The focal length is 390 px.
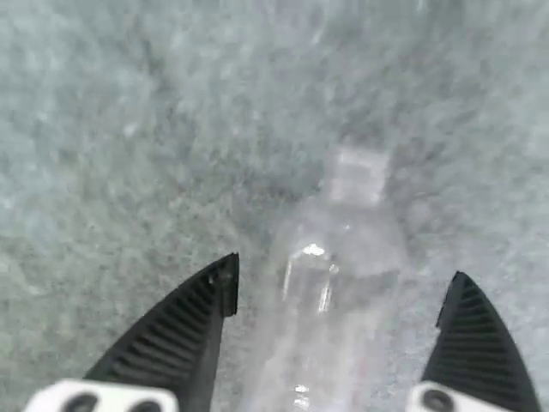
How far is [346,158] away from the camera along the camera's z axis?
0.435 ft

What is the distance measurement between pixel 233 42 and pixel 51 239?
0.085 meters

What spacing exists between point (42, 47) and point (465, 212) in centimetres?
14.9

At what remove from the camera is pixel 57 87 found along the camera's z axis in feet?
0.372

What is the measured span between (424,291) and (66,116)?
139mm

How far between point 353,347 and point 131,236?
9.2 cm

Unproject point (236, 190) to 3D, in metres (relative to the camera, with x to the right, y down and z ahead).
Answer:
(-0.015, -0.005, 0.130)

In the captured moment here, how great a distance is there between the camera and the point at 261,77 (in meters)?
0.121

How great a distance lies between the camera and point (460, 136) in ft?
0.449

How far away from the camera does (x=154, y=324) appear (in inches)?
3.81

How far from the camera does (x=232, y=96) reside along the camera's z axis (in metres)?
0.121

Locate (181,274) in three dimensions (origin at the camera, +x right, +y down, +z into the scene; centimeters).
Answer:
(-3.5, 2.4, 13.6)

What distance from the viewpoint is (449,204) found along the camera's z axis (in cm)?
14.3

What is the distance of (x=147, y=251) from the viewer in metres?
0.132

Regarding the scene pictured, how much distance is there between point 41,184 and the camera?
0.121m

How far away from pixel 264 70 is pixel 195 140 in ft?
0.101

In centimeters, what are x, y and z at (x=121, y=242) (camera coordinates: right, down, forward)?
(-5.4, 1.2, 13.0)

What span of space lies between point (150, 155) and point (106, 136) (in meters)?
0.014
